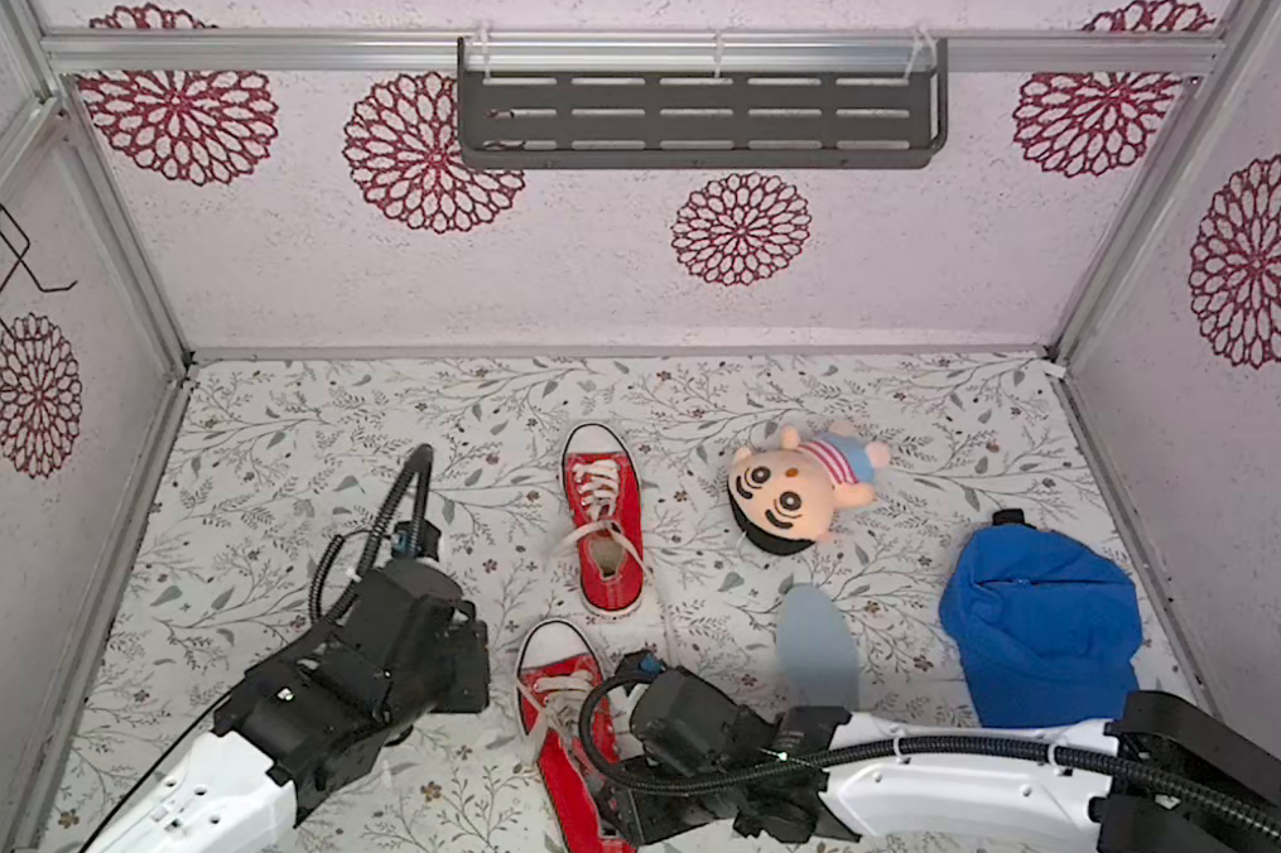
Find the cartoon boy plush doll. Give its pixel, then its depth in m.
(785, 495), 0.992 m
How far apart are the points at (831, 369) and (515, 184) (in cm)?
47.2
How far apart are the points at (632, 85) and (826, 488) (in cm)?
47.1
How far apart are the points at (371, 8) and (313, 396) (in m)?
0.479
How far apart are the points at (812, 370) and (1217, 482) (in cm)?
45.9
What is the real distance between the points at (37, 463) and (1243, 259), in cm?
126.5
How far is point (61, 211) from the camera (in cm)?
102.8
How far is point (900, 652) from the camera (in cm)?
96.8
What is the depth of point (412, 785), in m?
0.879
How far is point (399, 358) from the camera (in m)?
1.241
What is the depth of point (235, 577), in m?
1.027
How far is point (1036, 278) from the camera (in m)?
1.201
